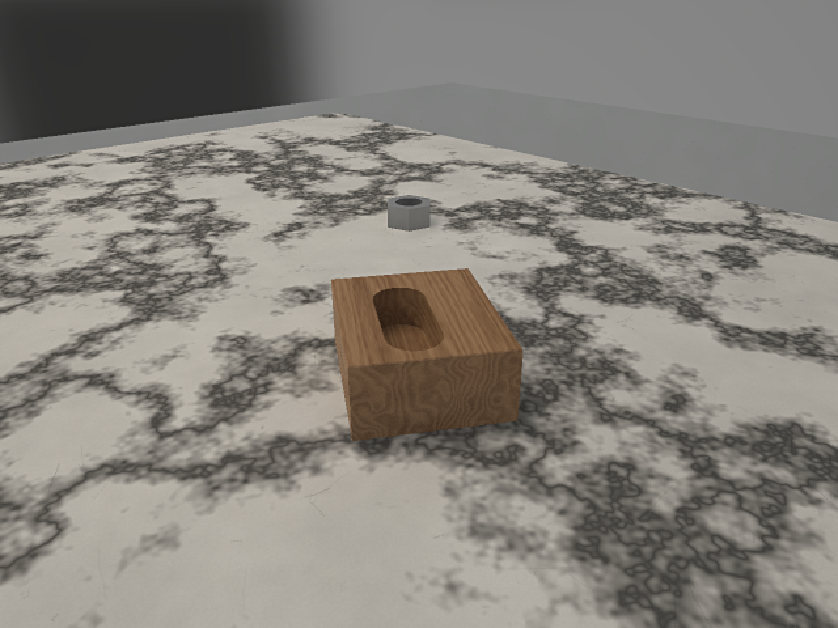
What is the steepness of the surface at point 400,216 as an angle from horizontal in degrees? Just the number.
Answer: 90
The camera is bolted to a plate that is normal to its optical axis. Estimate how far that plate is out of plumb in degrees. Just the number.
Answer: 27
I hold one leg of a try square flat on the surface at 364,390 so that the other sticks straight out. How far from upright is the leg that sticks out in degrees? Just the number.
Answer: 90
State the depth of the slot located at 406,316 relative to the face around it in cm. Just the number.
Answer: 2.0
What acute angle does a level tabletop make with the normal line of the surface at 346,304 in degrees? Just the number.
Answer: 90
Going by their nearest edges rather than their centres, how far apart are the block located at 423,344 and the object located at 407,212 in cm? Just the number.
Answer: 15.6
